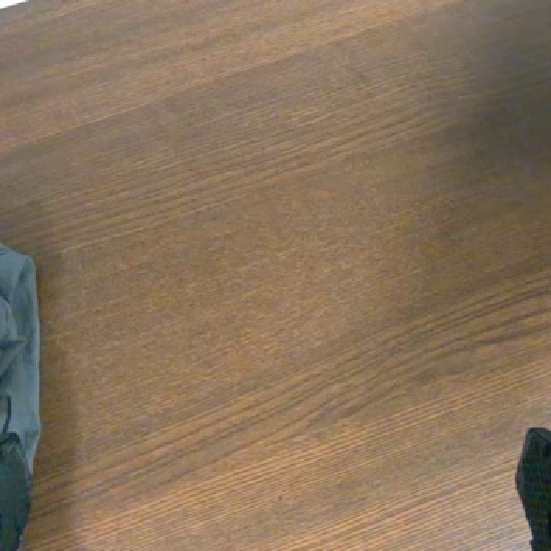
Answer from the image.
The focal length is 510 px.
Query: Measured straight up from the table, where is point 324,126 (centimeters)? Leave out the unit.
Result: 0.0
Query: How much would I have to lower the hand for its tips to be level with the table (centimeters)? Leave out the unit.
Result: 22.6
